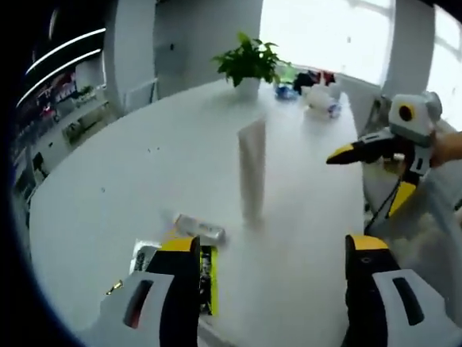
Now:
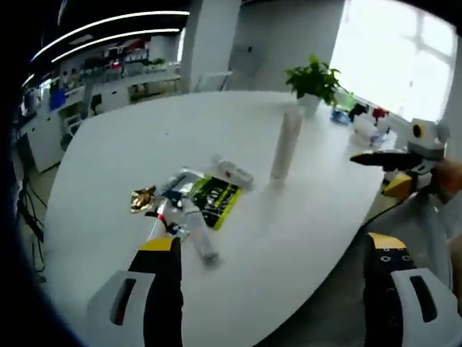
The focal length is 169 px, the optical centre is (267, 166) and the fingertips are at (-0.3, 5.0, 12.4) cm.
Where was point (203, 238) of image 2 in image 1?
[204, 335]
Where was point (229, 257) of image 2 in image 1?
[240, 342]
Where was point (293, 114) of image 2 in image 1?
[252, 137]
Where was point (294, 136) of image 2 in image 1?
[258, 164]
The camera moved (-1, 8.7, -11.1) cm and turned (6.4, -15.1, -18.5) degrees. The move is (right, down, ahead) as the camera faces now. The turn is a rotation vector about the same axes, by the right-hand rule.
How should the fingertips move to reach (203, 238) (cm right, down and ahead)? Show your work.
In image 1: (204, 335)
Lens distortion: too large to triangulate
Estimated depth ≈ 21.8 cm
Right of the camera ≈ -9.3 cm
Down from the camera ≈ 10.6 cm
Offset = (right, down, depth) - fingertips = (-9.3, 10.6, 21.8) - (-0.3, 5.0, 12.4) = (-9.0, 5.6, 9.4) cm
If I closed now, would that point be between the fingertips? no
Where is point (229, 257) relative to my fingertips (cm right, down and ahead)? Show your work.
In image 1: (240, 342)
Lens distortion: too large to triangulate
Estimated depth ≈ 22.9 cm
Right of the camera ≈ -5.8 cm
Down from the camera ≈ 14.2 cm
Offset = (right, down, depth) - fingertips = (-5.8, 14.2, 22.9) - (-0.3, 5.0, 12.4) = (-5.5, 9.2, 10.5) cm
If I closed now, would that point be between the fingertips? no
